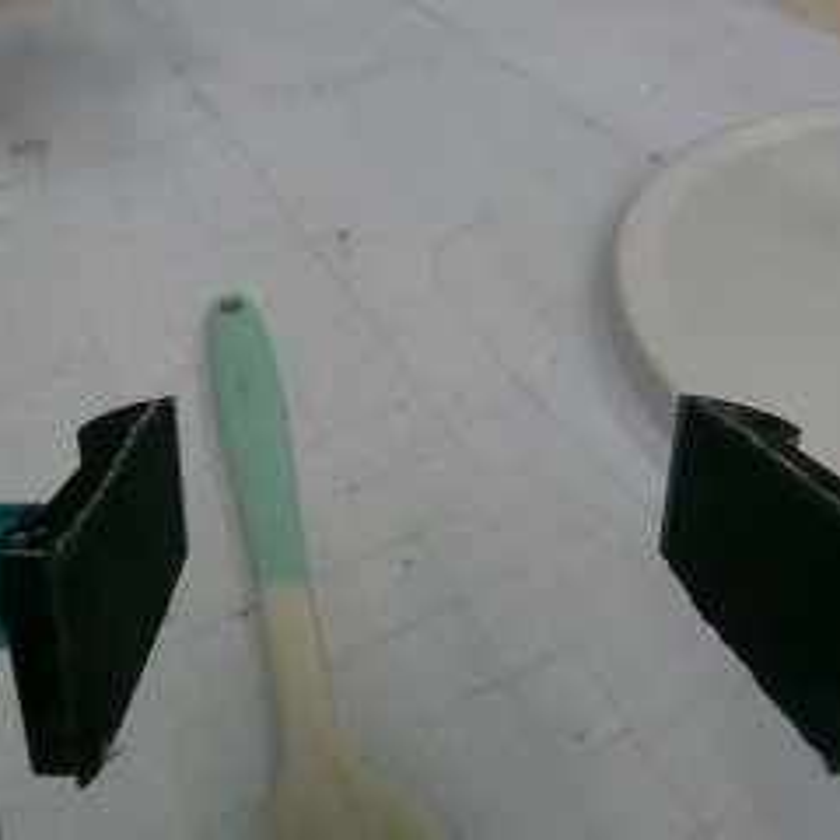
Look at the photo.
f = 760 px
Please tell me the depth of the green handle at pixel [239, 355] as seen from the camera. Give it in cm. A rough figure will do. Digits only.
22
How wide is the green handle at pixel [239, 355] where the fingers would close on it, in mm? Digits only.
17
